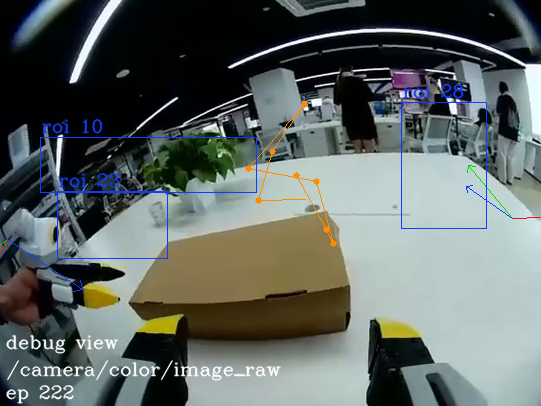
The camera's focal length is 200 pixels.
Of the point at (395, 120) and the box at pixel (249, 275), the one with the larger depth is the point at (395, 120).
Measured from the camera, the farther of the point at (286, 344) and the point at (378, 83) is the point at (378, 83).
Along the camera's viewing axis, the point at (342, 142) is 3.0 m out.
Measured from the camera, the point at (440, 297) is 0.2 m away.
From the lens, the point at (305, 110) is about 5.5 m away.
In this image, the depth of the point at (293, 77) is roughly 5.1 m.
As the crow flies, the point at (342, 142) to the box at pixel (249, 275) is 3.2 m.
